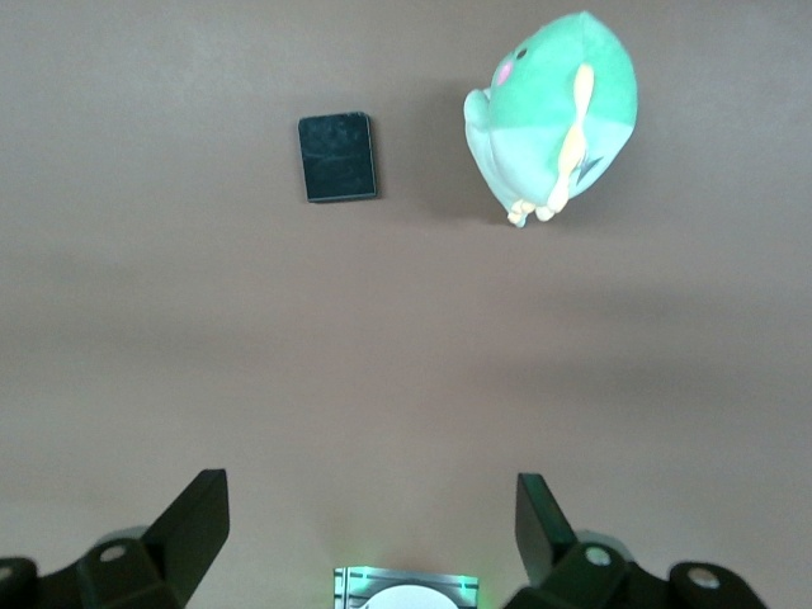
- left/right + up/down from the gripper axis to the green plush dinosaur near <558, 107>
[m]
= right: 0.110, then up: 0.171
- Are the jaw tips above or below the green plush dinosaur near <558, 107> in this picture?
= below
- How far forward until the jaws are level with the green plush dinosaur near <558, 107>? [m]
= 0.175
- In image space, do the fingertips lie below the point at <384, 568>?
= no
